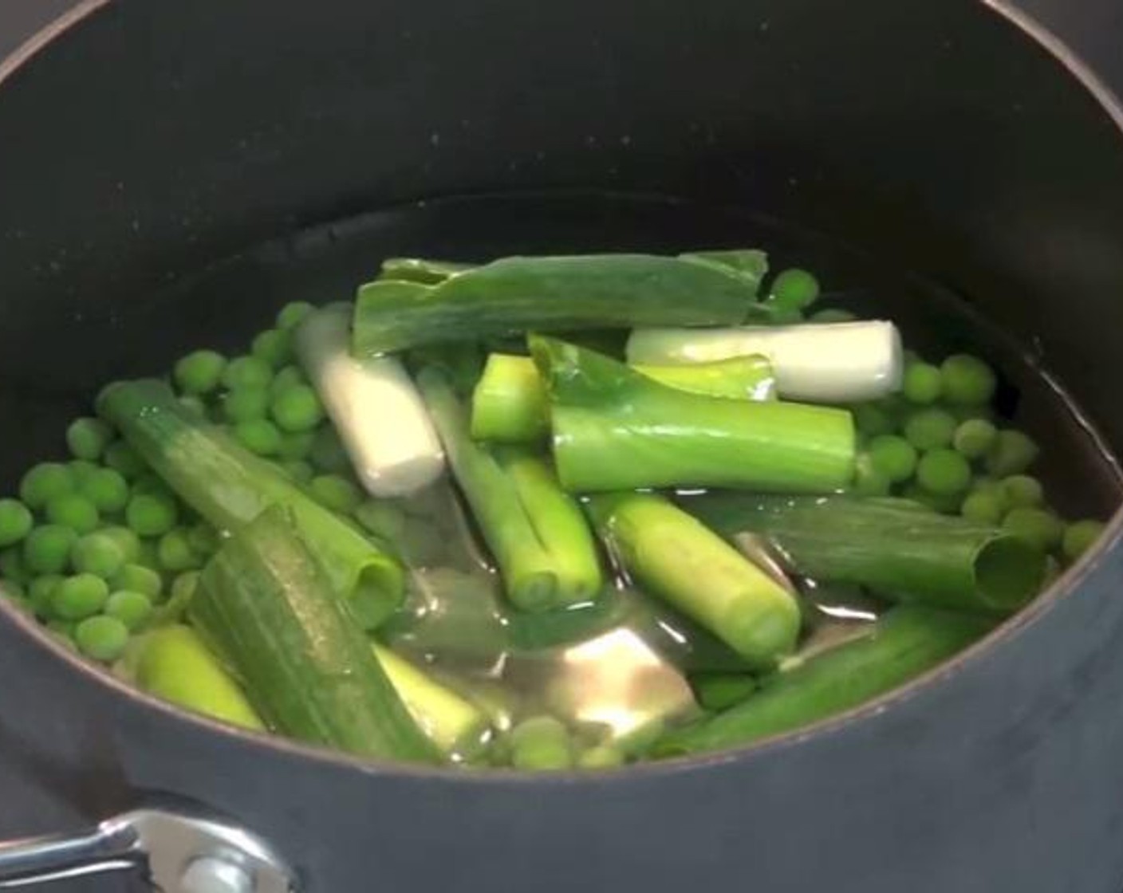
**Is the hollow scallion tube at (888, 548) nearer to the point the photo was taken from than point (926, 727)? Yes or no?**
No

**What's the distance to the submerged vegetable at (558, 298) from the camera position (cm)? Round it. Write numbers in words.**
Sixty centimetres

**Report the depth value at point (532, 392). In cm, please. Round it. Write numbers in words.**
Fifty-nine centimetres

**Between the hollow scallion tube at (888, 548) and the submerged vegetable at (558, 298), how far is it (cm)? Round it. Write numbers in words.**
Eight centimetres

